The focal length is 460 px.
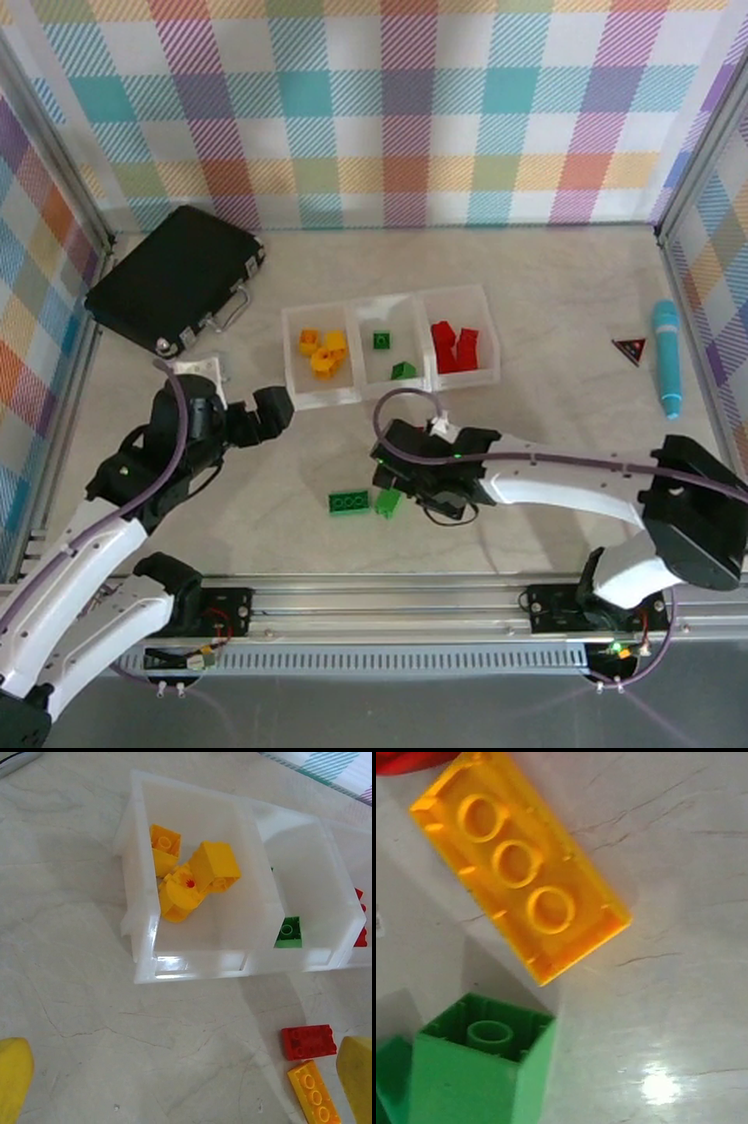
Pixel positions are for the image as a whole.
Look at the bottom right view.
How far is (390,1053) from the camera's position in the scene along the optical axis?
6.10 inches

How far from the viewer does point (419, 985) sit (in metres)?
0.159

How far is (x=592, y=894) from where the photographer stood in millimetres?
123

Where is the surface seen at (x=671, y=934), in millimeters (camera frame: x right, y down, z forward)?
(31, -1, 132)

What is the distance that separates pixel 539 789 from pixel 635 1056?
8.5 cm

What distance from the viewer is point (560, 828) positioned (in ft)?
0.405

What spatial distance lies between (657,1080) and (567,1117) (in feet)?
0.112

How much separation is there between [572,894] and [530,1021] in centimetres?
4.6

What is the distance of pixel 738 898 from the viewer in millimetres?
124

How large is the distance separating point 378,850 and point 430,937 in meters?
0.034

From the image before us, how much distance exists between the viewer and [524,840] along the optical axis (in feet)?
0.417

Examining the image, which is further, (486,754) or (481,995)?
(481,995)

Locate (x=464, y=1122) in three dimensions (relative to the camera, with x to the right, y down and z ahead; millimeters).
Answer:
(-27, 50, 128)

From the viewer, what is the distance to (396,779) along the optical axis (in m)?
0.143

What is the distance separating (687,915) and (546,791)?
0.174 ft

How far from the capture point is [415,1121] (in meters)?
0.133

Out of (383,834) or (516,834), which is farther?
(383,834)

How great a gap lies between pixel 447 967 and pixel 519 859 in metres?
0.049

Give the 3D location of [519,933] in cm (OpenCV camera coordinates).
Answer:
(-1.2, -0.1, 13.3)

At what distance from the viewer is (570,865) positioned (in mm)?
124

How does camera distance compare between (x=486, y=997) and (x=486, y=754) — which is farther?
(x=486, y=997)
